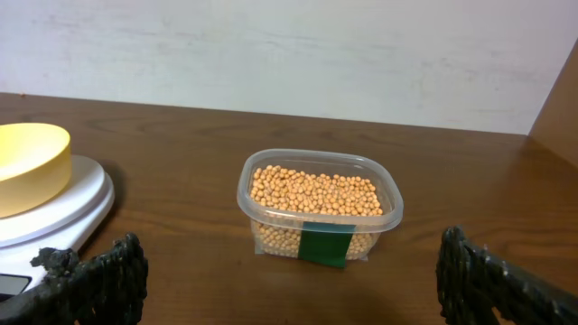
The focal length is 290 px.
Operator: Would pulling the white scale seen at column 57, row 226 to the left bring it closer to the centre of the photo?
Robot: No.
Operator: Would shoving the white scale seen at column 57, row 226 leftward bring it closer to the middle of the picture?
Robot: No.
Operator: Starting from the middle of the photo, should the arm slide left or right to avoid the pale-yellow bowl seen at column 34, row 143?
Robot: Right.
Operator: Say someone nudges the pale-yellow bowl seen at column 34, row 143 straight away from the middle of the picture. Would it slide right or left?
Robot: Left.
